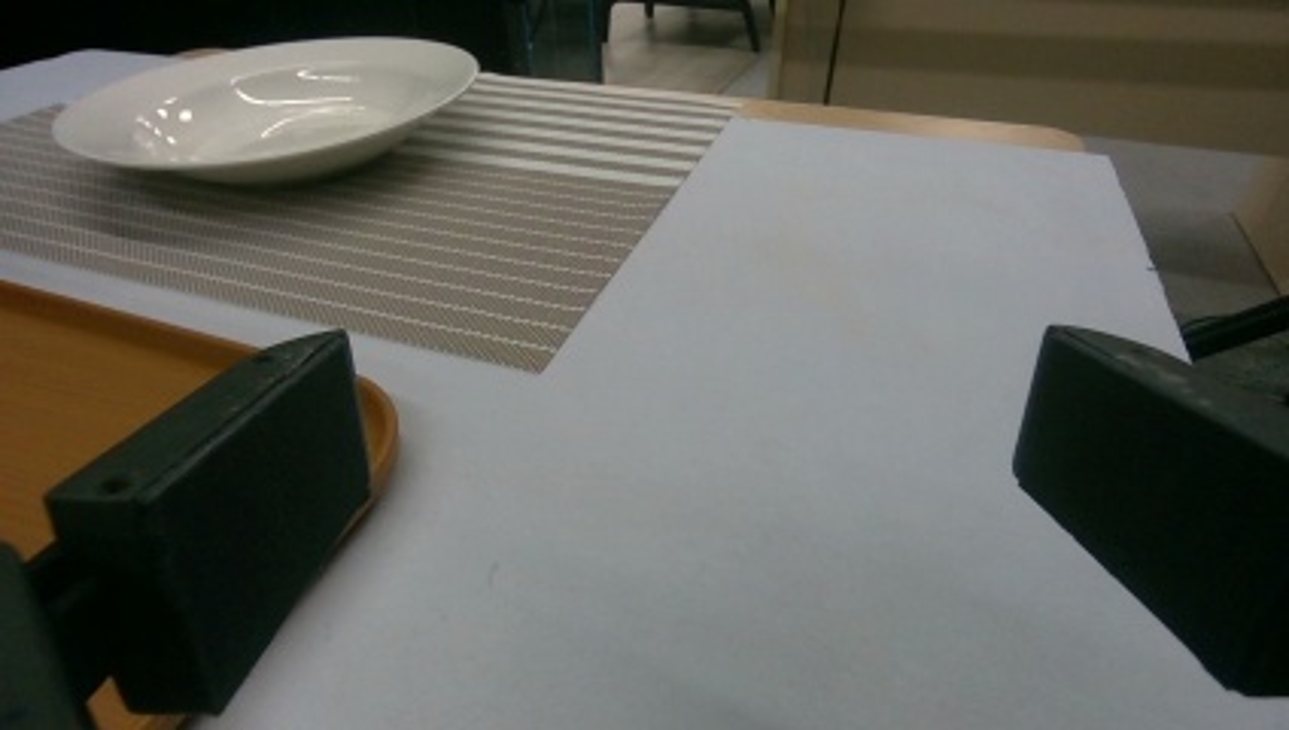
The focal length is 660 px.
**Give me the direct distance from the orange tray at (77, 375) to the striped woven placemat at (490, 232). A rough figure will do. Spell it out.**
one hundred fifty-nine millimetres

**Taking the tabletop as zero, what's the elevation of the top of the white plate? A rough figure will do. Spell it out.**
thirty-seven millimetres

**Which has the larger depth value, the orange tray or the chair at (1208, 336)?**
the chair

